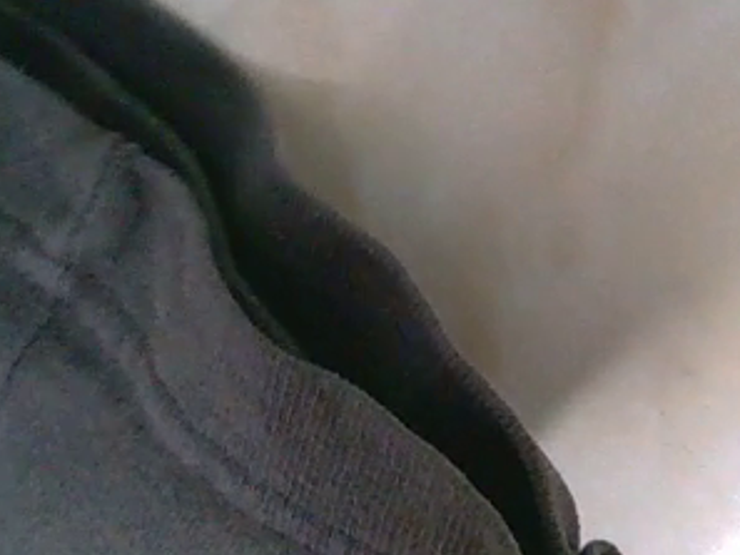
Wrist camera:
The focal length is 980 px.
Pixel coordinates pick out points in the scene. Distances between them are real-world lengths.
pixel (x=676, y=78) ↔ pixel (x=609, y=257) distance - 2.1 cm
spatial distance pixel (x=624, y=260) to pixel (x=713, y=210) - 1.1 cm
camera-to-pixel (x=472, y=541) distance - 10.5 cm
